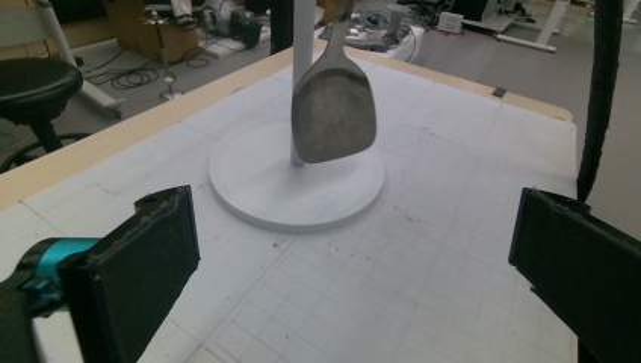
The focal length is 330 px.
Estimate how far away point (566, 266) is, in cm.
6.7
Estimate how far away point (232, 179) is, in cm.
36.5
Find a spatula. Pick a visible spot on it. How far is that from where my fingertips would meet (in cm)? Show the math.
Where the fingertips would meet: pixel (348, 203), depth ≈ 11.4 cm
Spatula: pixel (333, 99), depth ≈ 28.9 cm
Ahead = object depth - fingertip depth = 28.9 - 11.4 = 17.5 cm
Right of the fingertips ≈ 0.2 cm
Down from the fingertips ≈ -8.0 cm
Distance = √(ahead² + right² + down²) = √(17.5² + 0.2² + (-8.0)²) = 19.2 cm
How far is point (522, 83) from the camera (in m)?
2.41
